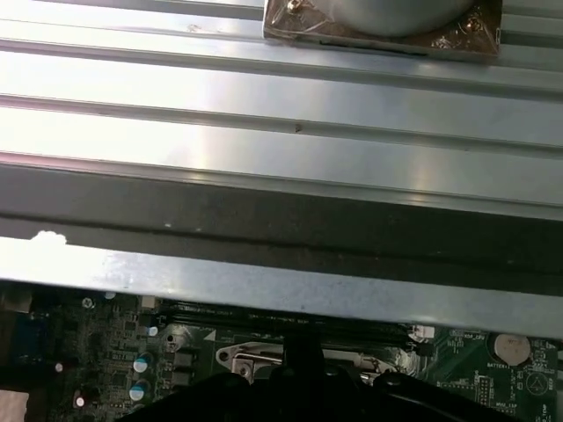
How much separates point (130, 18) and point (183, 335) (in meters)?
0.217

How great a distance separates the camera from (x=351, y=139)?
23.3 cm

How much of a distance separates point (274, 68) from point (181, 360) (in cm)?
19.4

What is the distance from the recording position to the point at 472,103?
0.233 metres

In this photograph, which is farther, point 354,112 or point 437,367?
point 354,112

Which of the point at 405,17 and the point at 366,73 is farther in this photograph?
the point at 366,73

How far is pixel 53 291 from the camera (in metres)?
0.199

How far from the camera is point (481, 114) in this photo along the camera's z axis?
23.2 cm

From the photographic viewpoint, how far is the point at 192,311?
19.9 centimetres

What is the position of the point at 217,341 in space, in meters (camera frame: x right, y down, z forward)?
(-0.035, 0.072, 0.198)

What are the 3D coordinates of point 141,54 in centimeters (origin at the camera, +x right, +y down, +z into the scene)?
(-9.6, -11.1, 23.9)

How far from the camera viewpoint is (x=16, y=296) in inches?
6.97

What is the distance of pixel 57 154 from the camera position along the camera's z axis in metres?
0.231

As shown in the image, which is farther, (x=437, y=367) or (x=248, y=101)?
(x=248, y=101)

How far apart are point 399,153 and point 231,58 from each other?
0.430ft

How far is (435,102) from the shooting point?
23.4 centimetres

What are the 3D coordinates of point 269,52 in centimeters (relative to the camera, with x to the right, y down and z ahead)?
(-0.7, -11.2, 23.9)

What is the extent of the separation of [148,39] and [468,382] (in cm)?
29.8

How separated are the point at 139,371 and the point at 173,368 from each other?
0.72 inches

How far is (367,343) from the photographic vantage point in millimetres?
197

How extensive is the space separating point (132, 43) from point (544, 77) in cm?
28.3
